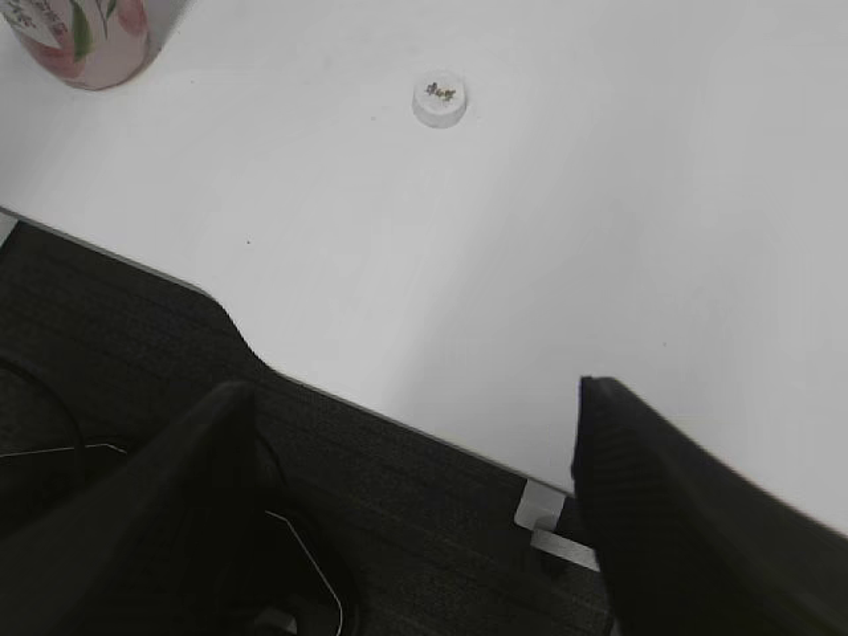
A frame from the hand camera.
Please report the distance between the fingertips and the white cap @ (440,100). 26.2 centimetres.
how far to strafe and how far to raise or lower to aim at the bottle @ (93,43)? 15.9 centimetres to the left; 5.2 centimetres up.
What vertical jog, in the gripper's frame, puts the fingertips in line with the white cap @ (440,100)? 2.3 centimetres up.
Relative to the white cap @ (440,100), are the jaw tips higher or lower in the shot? Lower.
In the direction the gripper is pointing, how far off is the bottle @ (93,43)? 25.5 centimetres.
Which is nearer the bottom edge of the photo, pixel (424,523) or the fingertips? Pixel (424,523).
